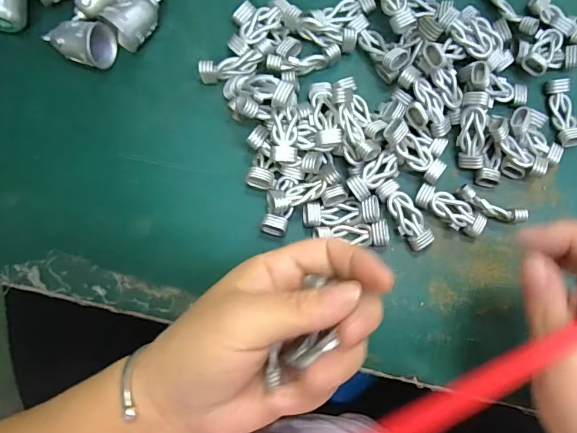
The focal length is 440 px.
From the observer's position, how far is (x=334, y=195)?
263 mm

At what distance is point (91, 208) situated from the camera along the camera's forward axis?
0.910 feet

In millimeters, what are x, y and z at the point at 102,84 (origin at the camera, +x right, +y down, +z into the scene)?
(-109, -79, 284)

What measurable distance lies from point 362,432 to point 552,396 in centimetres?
20.9

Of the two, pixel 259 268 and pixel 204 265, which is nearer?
pixel 259 268

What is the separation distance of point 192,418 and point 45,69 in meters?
0.217

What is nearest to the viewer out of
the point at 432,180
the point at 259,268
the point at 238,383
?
the point at 238,383

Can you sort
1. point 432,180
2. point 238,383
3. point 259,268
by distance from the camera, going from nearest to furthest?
point 238,383 → point 259,268 → point 432,180

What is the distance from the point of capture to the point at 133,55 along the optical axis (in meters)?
0.285

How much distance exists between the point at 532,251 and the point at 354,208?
0.107 m

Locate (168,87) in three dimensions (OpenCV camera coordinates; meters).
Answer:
(-0.072, -0.079, 0.285)

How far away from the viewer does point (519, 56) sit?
268 mm

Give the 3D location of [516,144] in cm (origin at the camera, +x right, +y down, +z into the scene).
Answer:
(14.3, -4.5, 26.1)

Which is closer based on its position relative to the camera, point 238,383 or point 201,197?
point 238,383

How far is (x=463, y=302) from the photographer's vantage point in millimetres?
264

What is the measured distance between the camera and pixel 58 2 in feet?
0.928

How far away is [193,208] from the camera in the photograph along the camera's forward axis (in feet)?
0.907

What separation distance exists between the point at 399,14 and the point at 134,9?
0.155 m

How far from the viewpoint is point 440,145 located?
266 mm

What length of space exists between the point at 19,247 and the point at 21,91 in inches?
3.60

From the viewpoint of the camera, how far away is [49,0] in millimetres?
278

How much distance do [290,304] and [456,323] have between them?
125mm

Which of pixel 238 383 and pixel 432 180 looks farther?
pixel 432 180
